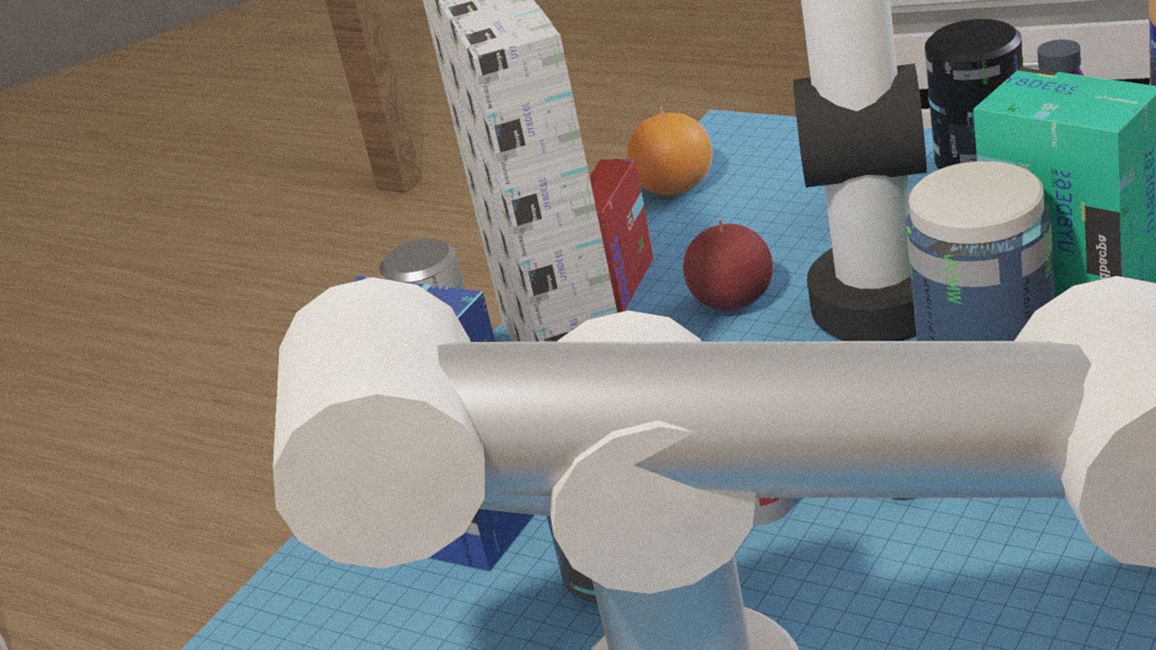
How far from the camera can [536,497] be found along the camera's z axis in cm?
83.1

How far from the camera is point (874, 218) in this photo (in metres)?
1.203

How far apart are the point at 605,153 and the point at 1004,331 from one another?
2.329 m

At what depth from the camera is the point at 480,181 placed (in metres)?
1.200

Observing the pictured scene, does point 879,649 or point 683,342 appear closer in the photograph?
point 683,342

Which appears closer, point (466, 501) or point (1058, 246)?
point (466, 501)

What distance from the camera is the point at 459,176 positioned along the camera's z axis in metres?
3.426

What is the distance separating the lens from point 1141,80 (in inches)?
121.91

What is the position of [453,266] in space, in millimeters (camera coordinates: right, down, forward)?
(-83, -39, 1182)

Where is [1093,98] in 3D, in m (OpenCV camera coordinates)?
(0.324, -0.142, 1.109)

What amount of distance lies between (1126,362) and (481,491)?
29.7cm

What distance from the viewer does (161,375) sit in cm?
299.9

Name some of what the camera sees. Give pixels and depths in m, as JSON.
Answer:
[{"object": "jar", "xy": [978, 252], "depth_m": 1.072}]

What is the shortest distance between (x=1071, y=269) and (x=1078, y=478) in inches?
15.08

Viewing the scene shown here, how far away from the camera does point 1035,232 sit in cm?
107.8

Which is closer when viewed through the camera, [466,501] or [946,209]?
[466,501]

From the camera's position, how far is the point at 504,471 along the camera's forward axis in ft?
2.658

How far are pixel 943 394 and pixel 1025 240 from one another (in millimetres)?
304
